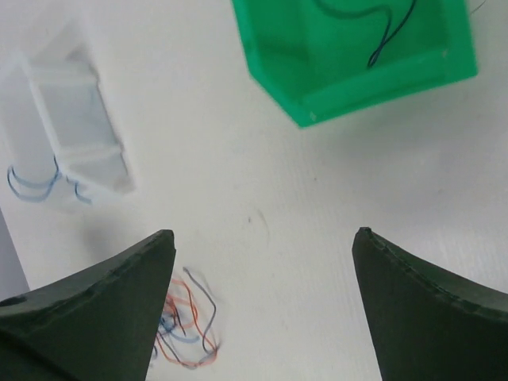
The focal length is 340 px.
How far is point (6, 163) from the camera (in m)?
0.612
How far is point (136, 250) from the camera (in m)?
0.114
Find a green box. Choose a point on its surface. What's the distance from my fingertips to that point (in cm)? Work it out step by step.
Where the fingertips would meet: at (264, 234), depth ≈ 14.9 cm
Green box: at (344, 88), depth ≈ 22.2 cm
Forward = object depth − fingertip depth = 22.2 − 14.9 = 7.3 cm
Right of the fingertips ≈ 5.1 cm
Down from the fingertips ≈ -8.6 cm
Total distance = √(forward² + right² + down²) = √(7.3² + 5.1² + (-8.6)²) = 12.4 cm
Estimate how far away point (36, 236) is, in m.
0.621
